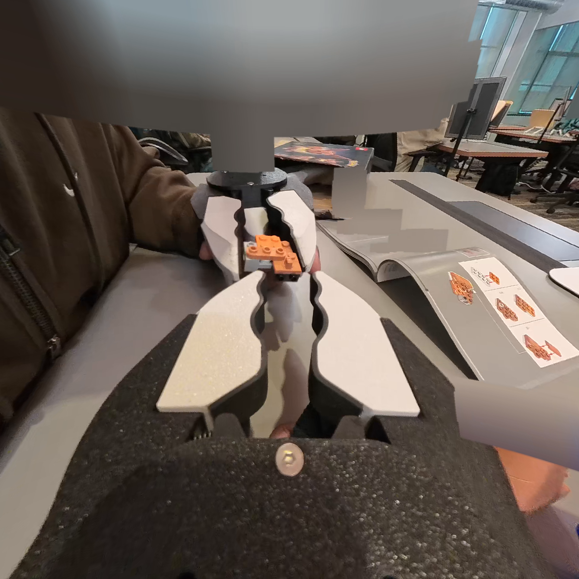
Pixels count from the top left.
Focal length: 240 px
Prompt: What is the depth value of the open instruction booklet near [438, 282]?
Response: About 24.6cm

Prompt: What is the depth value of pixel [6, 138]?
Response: About 16.2cm

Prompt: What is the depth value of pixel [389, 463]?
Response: About 5.0cm

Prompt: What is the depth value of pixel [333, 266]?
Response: About 33.3cm

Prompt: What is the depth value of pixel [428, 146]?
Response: About 205.5cm

